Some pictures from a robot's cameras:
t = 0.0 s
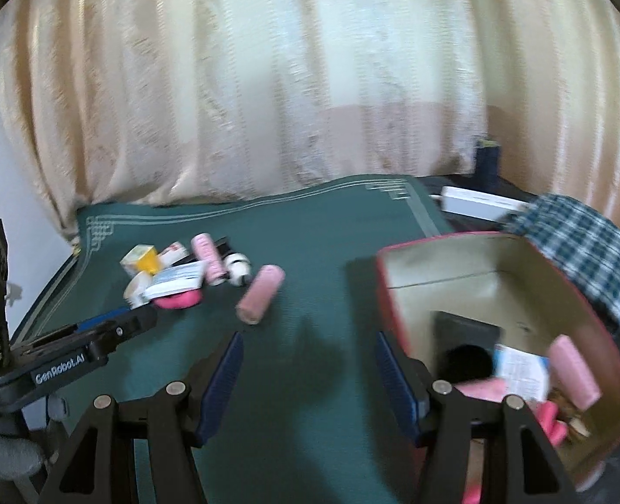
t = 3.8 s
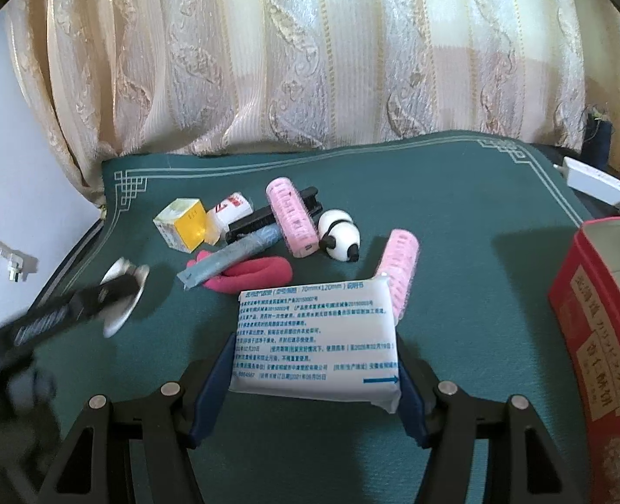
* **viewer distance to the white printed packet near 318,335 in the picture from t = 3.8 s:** 10.1 cm.
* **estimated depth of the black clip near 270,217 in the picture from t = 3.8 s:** 25.3 cm.
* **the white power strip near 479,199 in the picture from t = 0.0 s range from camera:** 36.2 cm.
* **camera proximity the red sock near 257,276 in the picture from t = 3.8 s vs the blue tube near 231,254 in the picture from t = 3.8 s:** The red sock.
